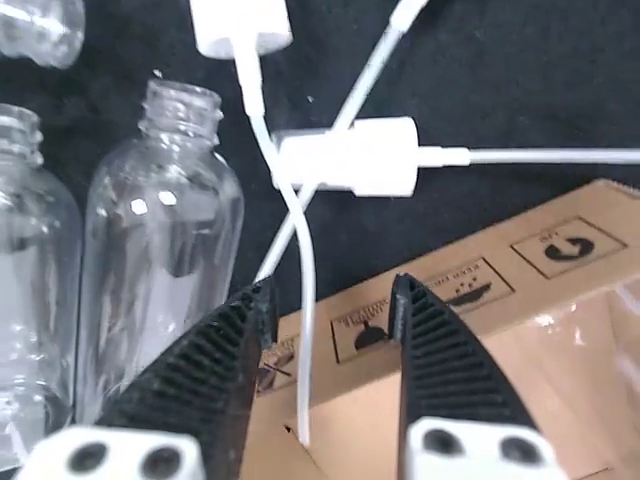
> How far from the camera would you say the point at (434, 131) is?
0.147 m.
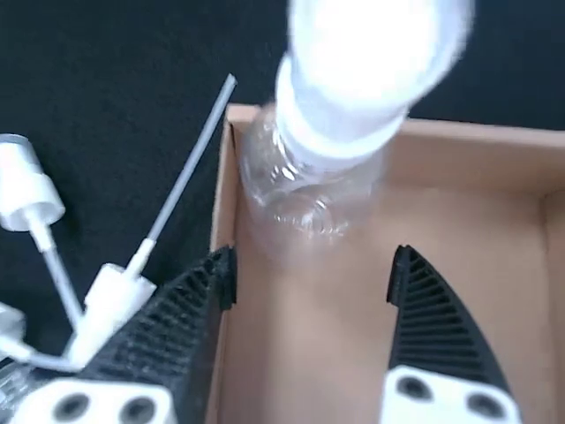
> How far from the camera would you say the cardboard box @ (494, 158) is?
0.166 m.
